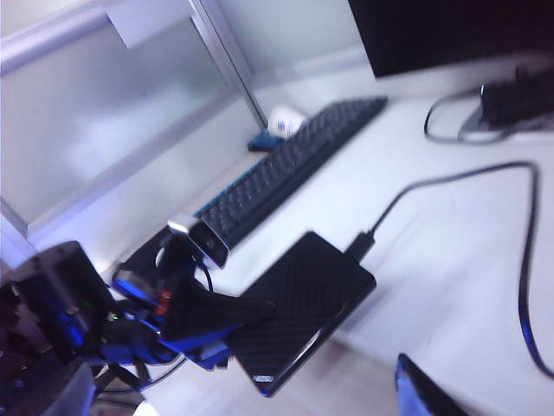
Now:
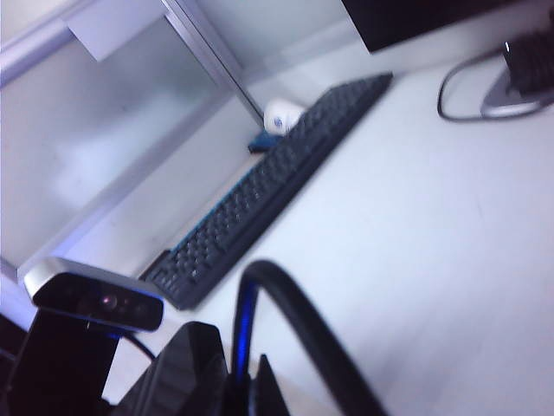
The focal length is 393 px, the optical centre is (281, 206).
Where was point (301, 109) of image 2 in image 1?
[303, 117]
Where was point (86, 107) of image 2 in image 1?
[109, 88]
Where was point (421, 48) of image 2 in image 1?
[413, 80]
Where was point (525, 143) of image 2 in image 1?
[490, 161]
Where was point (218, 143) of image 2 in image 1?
[221, 138]
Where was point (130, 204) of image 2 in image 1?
[137, 181]
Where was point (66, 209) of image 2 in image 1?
[78, 177]
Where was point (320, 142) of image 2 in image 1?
[324, 145]
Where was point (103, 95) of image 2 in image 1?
[126, 79]
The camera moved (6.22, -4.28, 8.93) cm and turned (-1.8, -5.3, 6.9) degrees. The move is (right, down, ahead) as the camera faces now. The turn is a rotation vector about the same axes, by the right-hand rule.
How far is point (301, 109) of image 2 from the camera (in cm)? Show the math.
In image 1: (303, 117)
Lens distortion: small
With the camera's turn undone = (303, 117) rotated by (1.8, 5.3, -6.9) degrees = (328, 99)
Shift in x = 328 - 301 = 27 px
Pixels from centre = 328 - 281 = 47 px
Depth = (focal length × move right - pixels from centre × move ahead) / shift = (393 × 6.22 - 47 × 8.93) / 27 = (2444.46 - 419.71) / 27 = 2024.75 / 27 = 75.0 cm
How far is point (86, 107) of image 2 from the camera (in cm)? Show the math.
In image 1: (109, 88)
Lens distortion: small
With the camera's turn undone = (109, 88) rotated by (1.8, 5.3, -6.9) degrees = (136, 98)
Shift in x = 136 - 86 = 50 px
Pixels from centre = 136 - 281 = -145 px
Depth = (focal length × move right - pixels from centre × move ahead) / shift = (393 × 6.22 - (-145) × 8.93) / 50 = (2444.46 - (-1294.85)) / 50 = 3739.31 / 50 = 74.8 cm
